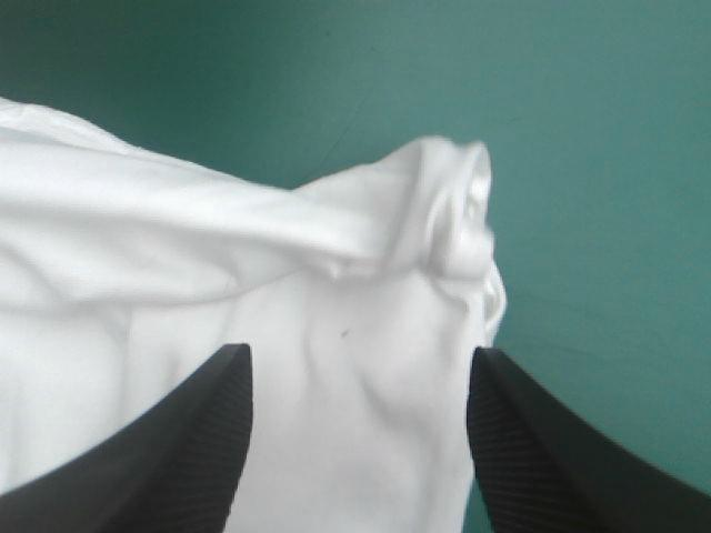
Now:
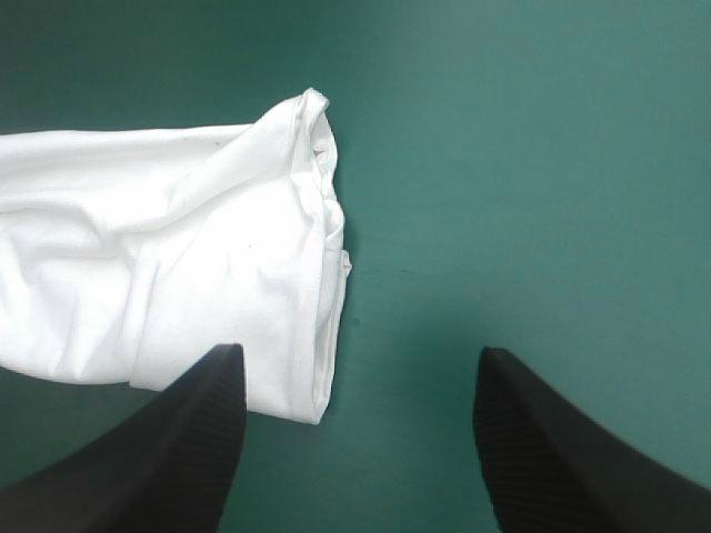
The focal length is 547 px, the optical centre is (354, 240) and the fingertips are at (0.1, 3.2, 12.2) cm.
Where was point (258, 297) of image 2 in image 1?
[367, 429]
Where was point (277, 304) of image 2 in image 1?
[403, 447]
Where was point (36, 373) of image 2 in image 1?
out of view
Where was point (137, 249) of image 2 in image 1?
[126, 317]
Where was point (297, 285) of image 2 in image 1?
[440, 423]
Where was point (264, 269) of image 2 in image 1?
[379, 383]
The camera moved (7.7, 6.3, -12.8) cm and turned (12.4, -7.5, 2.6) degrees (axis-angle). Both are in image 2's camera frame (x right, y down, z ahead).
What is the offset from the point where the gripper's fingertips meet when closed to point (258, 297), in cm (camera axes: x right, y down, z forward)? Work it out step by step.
Same point in image 1: (367, 429)
Lens distortion: small
Without the rotation = (367, 429) rotated by (-12.4, 7.5, -2.6) degrees = (458, 576)
Parallax in y = 576 − 297 = 279 px
Pixels from centre = 576 − 240 = 336 px
Depth = (focal length × move down − pixels from centre × move ahead) / parallax = (547 × 6.3 − 336 × (-12.8)) / 279 = (3446.1 − (-4300.8)) / 279 = 7746.9 / 279 = 27.8 cm
Right of the camera = (x − centre x) × depth / focal length = (258 − 354) × 27.8 / 547 = -4.9 cm
Down from the camera = (y − centre y) × depth / focal length = (297 − 240) × 27.8 / 547 = 2.9 cm
Offset = (right, down, depth) − fingertips = (-4.9, 2.9, 27.8) − (0.1, 3.2, 12.2) = (-5.0, -0.3, 15.6) cm
If I closed now, would that point be between the fingertips? no
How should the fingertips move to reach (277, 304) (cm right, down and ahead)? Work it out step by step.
Same point in image 1: (403, 447)
Lens distortion: small
Without the rotation = (403, 447) rotated by (-12.4, 7.5, -2.6) degrees = (501, 600)
Parallax in y = 600 − 304 = 296 px
Pixels from centre = 600 − 240 = 360 px
Depth = (focal length × move down − pixels from centre × move ahead) / parallax = (547 × 6.3 − 360 × (-12.8)) / 296 = (3446.1 − (-4608)) / 296 = 8054.1 / 296 = 27.2 cm
Right of the camera = (x − centre x) × depth / focal length = (277 − 354) × 27.2 / 547 = -3.8 cm
Down from the camera = (y − centre y) × depth / focal length = (304 − 240) × 27.2 / 547 = 3.2 cm
Offset = (right, down, depth) − fingertips = (-3.8, 3.2, 27.2) − (0.1, 3.2, 12.2) = (-3.9, 0.0, 15.0) cm
If I closed now, would that point be between the fingertips? no
